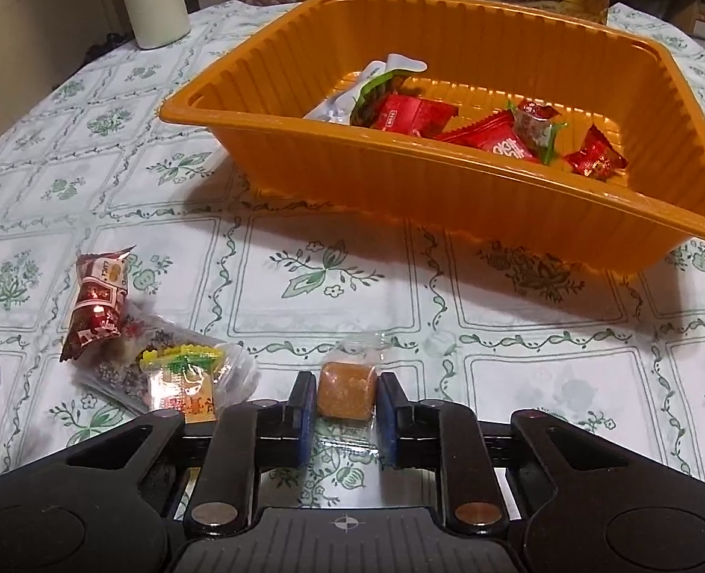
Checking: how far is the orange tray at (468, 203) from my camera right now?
19 centimetres
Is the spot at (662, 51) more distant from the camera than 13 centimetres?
Yes
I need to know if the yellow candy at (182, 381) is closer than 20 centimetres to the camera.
Yes
